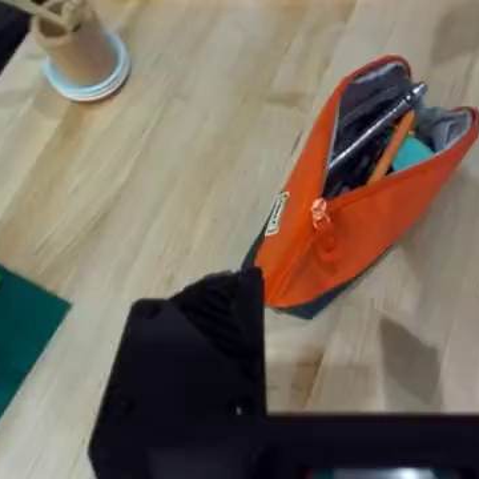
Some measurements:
In reality, the bag is 100 millimeters wide.
The longest visible dimension of the bag is 227 millimeters.
